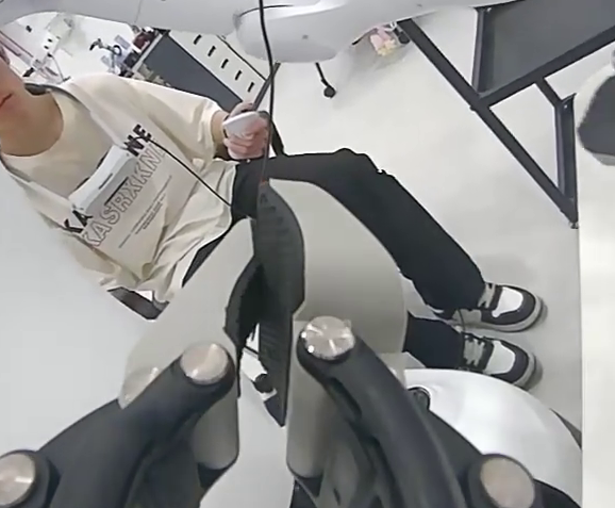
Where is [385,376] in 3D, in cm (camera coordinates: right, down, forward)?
(1.1, 1.7, 7.6)

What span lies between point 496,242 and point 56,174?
0.901 metres

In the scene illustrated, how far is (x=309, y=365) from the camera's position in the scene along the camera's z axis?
7.7cm

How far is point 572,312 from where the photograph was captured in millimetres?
960

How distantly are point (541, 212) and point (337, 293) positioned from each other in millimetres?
1143

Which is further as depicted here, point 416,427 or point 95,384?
point 95,384

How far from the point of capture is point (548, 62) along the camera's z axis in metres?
0.753

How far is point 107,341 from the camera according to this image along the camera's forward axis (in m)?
0.365

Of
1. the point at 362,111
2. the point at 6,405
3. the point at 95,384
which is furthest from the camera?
the point at 362,111

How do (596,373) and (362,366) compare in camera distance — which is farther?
(596,373)

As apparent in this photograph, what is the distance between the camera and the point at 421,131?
153.7cm

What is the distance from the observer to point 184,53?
2.185 metres

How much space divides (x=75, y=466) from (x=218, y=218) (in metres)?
0.903

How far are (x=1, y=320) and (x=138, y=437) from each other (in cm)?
27.0

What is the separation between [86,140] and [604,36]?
81.7 cm

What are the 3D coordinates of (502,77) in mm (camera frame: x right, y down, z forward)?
(317, -282, 816)

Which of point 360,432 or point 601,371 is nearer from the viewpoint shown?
point 360,432

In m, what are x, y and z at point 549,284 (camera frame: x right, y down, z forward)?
(0.463, 0.062, 1.020)

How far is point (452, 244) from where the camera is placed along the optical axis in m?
0.914

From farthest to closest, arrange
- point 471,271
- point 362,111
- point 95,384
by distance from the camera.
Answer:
point 362,111
point 471,271
point 95,384

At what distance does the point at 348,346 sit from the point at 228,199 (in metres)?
0.901

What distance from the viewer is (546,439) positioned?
1.897ft

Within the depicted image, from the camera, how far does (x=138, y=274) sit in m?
0.958
